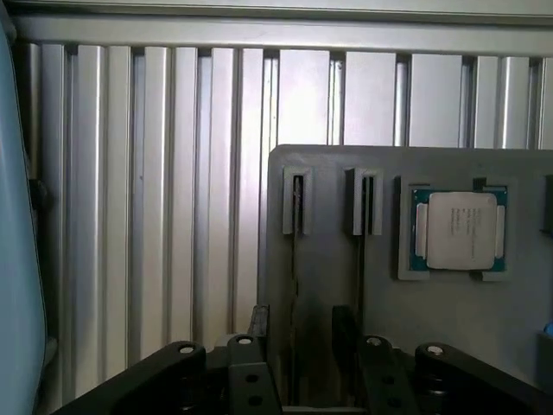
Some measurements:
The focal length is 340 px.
Find out if the grey slotted holder plate at pixel (333,277) is farther than 0.098 m from the camera
Write 1 for yes and 0 for no.

1

What distance is there between the surface at (257,56) and the silver-topped processor chip at pixel (458,229)? Roughly is fine.

I'd say 0.15 m.

Guess how far the surface at (441,314) is from the lens. Roughly is fine.

About 0.20 m.

Checking: how far is the surface at (28,359) from my camera right now? Roughly is fine.

The depth is 0.17 m.

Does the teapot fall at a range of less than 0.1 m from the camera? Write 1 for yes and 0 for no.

I don't see any teapot in this image.

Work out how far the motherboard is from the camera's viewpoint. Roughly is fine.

No motherboard in view, so I can't say.

